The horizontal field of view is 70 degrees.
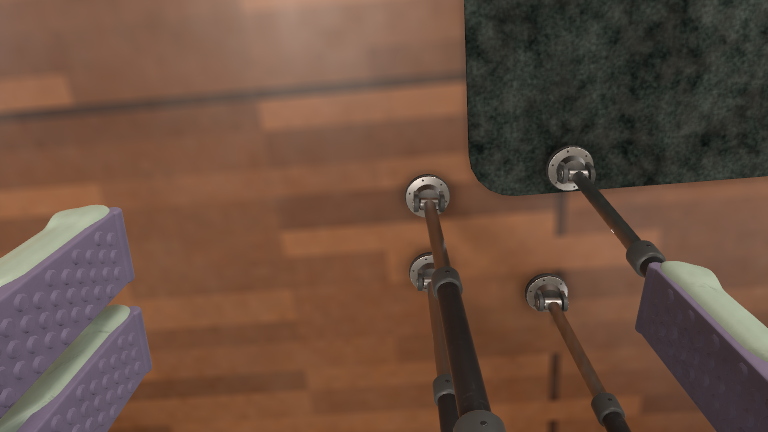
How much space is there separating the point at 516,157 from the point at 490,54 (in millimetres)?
222

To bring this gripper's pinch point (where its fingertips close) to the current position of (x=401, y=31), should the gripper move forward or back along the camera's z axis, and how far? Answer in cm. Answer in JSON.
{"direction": "forward", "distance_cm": 93.3}

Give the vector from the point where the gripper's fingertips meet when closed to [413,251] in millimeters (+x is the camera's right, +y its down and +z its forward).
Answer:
(66, 63, 1115)

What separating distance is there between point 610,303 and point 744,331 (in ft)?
4.254

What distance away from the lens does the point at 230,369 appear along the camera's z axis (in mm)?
1377

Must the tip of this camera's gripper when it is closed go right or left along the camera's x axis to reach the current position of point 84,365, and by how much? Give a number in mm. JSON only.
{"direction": "left", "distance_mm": 63}

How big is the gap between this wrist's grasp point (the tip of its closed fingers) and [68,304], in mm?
67

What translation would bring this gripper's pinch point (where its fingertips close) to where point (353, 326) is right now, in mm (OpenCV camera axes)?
(-75, 250, 1193)

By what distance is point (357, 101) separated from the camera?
1118 mm

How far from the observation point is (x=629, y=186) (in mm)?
1176

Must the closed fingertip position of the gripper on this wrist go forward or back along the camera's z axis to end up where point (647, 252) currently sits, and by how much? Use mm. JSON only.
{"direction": "forward", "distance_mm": 644}

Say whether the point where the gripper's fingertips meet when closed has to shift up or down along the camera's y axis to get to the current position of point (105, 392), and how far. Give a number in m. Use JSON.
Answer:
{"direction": "down", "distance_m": 0.020}

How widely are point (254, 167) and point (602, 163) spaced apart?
74.3 centimetres

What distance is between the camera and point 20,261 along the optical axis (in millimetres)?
96

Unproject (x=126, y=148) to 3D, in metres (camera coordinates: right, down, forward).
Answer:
(-0.548, -0.144, 1.160)

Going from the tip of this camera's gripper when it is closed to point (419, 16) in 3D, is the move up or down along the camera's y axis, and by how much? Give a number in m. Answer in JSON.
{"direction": "up", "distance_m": 0.404}

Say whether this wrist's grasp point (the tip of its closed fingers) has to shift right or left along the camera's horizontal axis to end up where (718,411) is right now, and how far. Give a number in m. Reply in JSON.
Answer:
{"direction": "right", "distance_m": 0.061}

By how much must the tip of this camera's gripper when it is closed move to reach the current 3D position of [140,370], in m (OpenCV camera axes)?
(-0.060, 0.019, 0.001)

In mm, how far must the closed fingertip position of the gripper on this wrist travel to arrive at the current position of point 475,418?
444

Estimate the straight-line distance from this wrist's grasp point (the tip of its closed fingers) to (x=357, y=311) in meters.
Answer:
1.197
